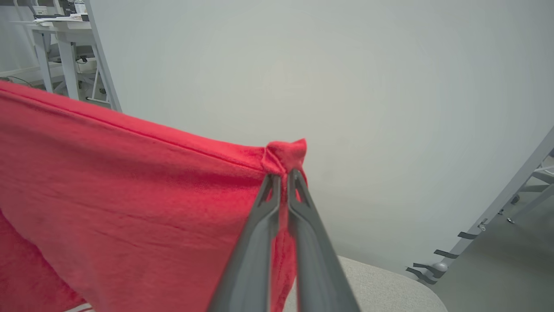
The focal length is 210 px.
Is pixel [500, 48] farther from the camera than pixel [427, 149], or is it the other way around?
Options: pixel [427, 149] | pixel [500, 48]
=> pixel [427, 149]
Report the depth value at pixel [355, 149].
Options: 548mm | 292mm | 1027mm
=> 548mm
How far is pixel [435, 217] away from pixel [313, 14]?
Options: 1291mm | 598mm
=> 598mm
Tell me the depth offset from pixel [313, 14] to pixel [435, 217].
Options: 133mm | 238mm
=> 133mm
